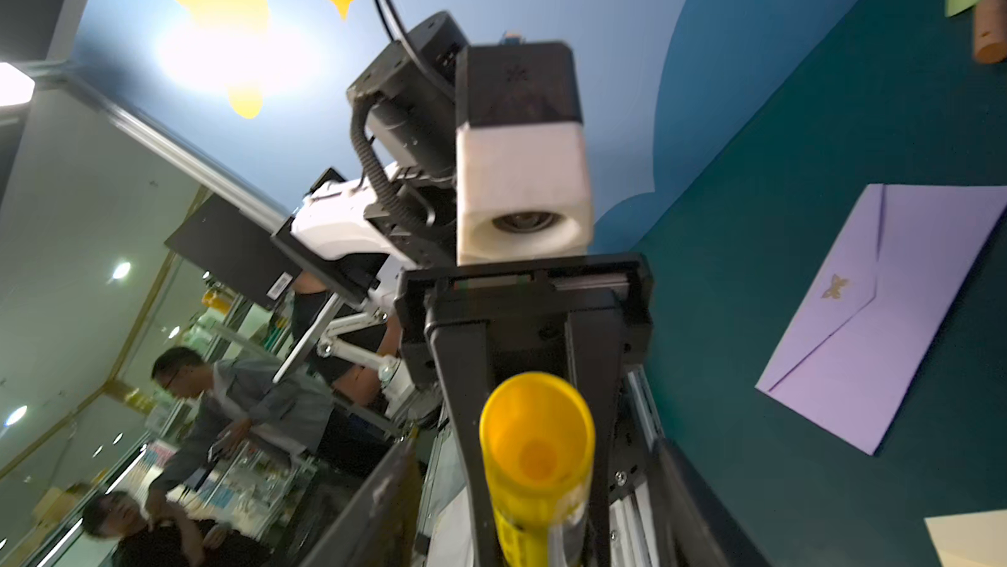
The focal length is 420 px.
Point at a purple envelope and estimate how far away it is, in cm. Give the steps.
Location: (915, 233)
Edges: (813, 422), (941, 186)
Size in pixels = sqrt((941 - 813)^2 + (422 - 186)^2) = 268 px
Physical size: about 21.3 cm
Distance from the camera = focal length * physical size / size in pixels = 420 * 21.3 / 268 = 33.4 cm
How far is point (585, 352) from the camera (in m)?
0.158
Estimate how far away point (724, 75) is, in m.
0.660
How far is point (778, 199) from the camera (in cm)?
51.0
